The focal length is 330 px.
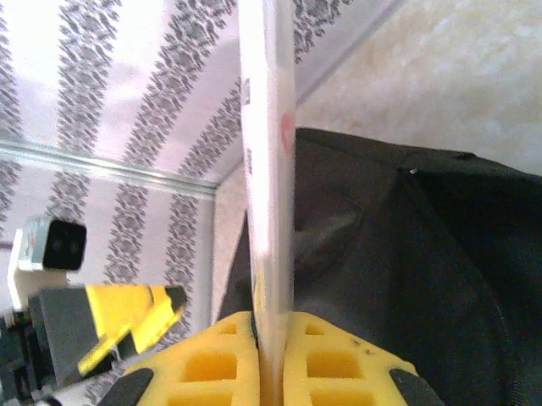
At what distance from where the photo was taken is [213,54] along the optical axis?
1.715 feet

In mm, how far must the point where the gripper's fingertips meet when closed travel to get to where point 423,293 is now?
201

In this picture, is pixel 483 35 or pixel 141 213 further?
pixel 141 213

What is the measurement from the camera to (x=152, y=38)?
1.618ft

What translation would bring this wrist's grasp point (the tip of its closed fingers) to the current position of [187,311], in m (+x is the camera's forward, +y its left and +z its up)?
(0.706, 0.202, -0.217)

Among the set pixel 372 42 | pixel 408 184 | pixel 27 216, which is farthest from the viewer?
pixel 27 216

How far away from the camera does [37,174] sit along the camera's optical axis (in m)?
0.732

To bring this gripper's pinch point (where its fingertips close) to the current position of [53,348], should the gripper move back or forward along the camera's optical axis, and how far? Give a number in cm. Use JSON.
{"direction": "forward", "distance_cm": 10.6}

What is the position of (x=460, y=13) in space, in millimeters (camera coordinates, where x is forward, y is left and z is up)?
(338, -194, 198)

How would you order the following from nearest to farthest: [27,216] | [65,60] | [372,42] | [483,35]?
[483,35] < [372,42] < [65,60] < [27,216]

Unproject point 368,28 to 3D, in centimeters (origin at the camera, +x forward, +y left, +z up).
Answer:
(46.9, -13.8, 25.3)

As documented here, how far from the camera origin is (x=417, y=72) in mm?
373

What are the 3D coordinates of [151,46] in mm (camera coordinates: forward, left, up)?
(507, 184, 245)

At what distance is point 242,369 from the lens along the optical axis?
63 mm

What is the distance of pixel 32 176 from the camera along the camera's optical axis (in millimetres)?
726

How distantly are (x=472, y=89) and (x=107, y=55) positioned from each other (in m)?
0.509

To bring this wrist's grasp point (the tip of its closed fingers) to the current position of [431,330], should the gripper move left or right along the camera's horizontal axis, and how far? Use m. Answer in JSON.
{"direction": "right", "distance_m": 0.118}

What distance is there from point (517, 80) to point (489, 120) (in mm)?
36

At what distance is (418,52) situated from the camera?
14.79 inches

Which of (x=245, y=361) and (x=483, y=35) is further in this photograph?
(x=483, y=35)

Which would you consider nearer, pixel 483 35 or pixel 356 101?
pixel 483 35

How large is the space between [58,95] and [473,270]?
0.685 meters

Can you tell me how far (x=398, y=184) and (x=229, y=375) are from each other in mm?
229

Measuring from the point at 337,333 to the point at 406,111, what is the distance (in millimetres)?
358

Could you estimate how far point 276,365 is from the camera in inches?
2.71

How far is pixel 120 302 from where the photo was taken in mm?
214

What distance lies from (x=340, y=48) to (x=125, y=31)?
32.0 centimetres
